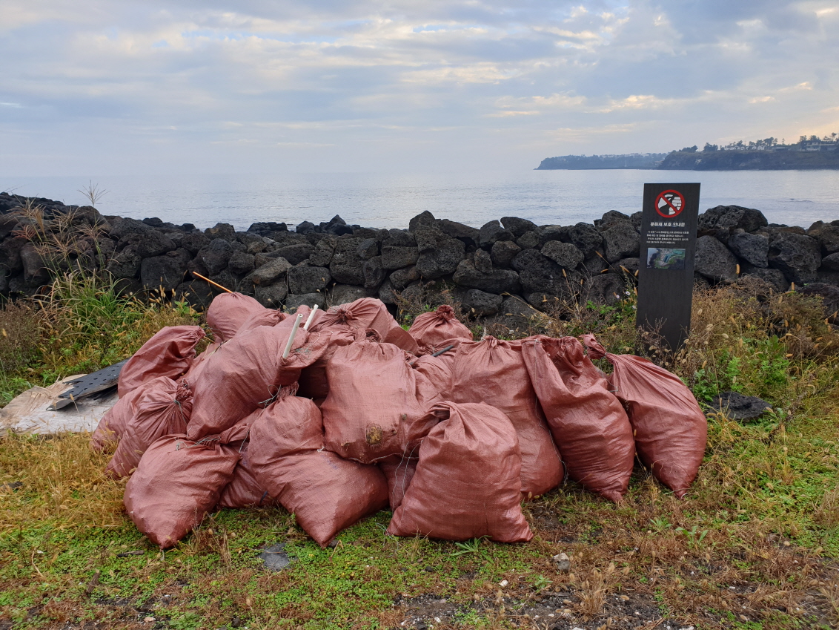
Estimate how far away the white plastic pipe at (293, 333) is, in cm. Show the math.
Endpoints: (300, 313), (284, 358)
Physical span ~ 22.6 cm
Span in the image = sqrt((300 - 284)**2 + (358 - 313)**2) = 48 px
Focal length ~ 590 px
Distance from the camera = focal length * physical span / span in the image = 590 * 22.6 / 48 = 277.8 cm
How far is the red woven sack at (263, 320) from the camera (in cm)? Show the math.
Endpoints: (237, 330), (286, 315)
Physical span ~ 30.8 cm
Span in the image = sqrt((286 - 237)**2 + (330 - 315)**2) = 51 px
Distance from the camera = focal length * physical span / span in the image = 590 * 30.8 / 51 = 356.3 cm
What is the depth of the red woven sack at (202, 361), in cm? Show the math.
Endpoints: (219, 342), (189, 386)
Physical span ~ 32.6 cm
Span in the image = sqrt((219 - 189)**2 + (386 - 342)**2) = 53 px
Distance from the camera = focal length * physical span / span in the image = 590 * 32.6 / 53 = 362.9 cm
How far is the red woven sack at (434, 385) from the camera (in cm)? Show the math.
Endpoints: (427, 354), (427, 409)
Physical span ~ 28.4 cm
Span in the image = 409 - 354 = 55 px
Distance from the camera = focal length * physical span / span in the image = 590 * 28.4 / 55 = 304.7 cm
